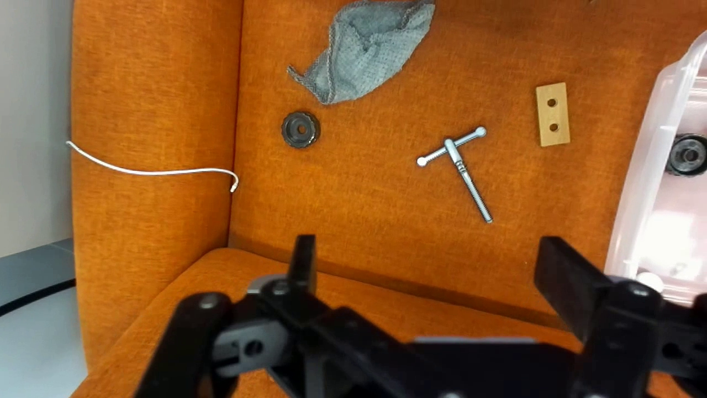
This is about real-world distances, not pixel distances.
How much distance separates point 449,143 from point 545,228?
20.6 centimetres

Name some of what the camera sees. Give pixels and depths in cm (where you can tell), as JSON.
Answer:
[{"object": "clear plastic bin", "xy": [635, 204]}, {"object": "white cord", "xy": [149, 173]}, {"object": "dark round knob", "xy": [300, 130], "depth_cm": 69.9}, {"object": "grey cloth", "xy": [370, 53], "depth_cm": 62.4}]

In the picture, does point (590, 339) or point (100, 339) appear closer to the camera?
point (590, 339)

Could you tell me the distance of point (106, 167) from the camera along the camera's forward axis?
0.628m

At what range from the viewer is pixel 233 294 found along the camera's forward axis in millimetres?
620

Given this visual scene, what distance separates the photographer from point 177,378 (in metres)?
0.082

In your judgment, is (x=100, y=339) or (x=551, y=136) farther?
(x=100, y=339)

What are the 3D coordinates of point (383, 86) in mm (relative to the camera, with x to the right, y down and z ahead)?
(48, -186, 657)

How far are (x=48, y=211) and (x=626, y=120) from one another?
93.6cm

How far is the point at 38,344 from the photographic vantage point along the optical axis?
94.5 cm

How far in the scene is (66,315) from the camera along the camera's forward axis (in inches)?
40.78

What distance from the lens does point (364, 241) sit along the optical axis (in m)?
0.717

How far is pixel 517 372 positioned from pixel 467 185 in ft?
1.942

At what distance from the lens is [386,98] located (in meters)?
0.659

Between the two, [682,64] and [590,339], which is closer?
[590,339]

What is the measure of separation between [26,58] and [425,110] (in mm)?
607

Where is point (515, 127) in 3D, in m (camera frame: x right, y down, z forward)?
(0.250, -0.114, 0.625)

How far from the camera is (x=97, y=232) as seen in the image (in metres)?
0.657
